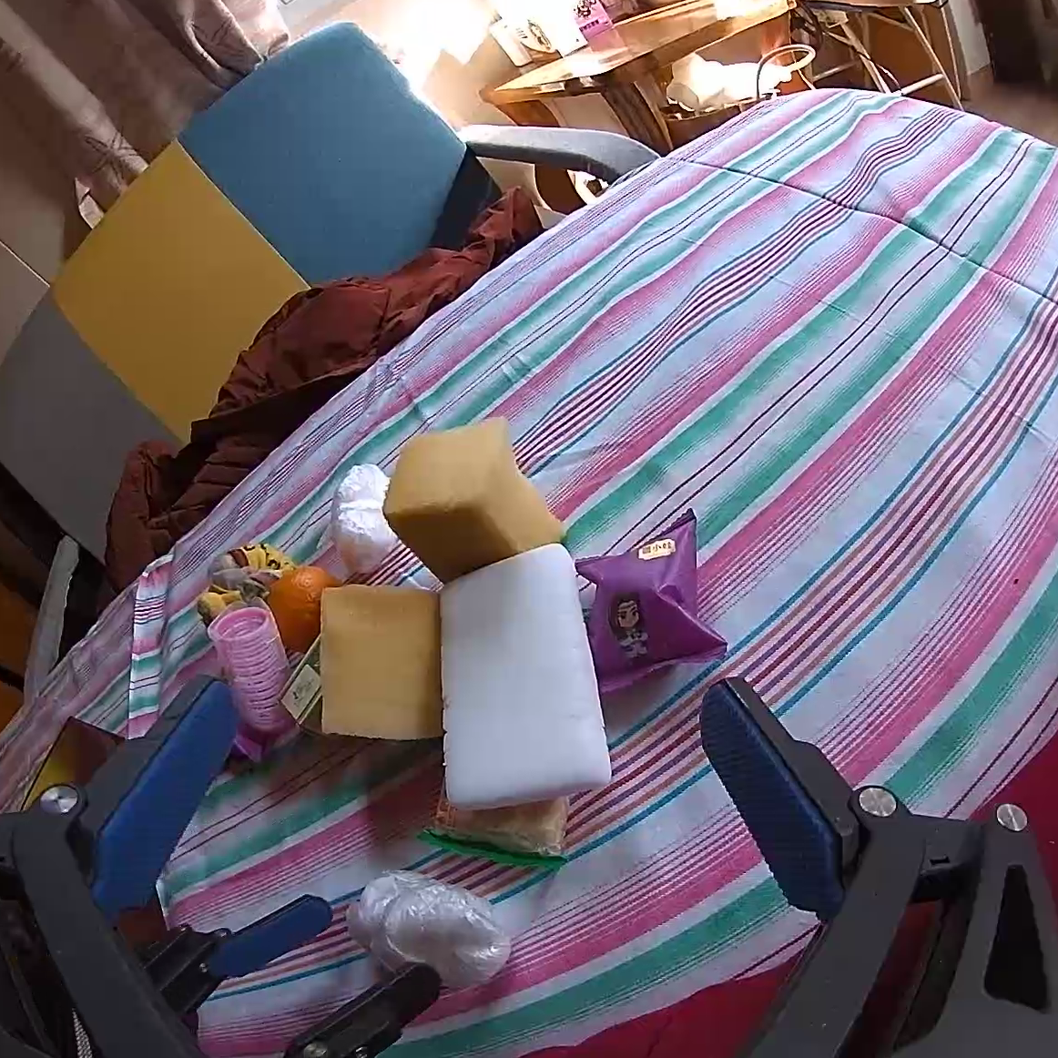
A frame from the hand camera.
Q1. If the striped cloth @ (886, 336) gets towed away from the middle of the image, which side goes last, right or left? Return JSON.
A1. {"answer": "left"}

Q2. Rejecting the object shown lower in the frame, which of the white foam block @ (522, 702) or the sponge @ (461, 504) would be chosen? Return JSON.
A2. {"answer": "the sponge"}

